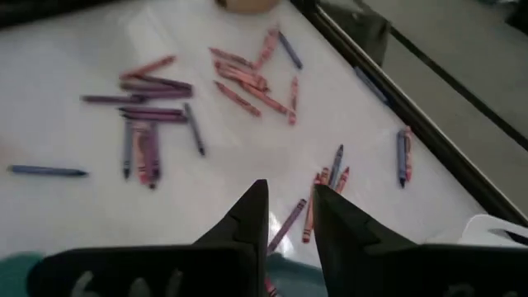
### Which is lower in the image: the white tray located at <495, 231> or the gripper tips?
the white tray located at <495, 231>

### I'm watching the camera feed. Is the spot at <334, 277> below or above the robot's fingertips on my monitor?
below

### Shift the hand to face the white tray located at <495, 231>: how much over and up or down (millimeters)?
231 right, then 123 down

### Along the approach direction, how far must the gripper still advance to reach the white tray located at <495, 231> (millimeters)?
136

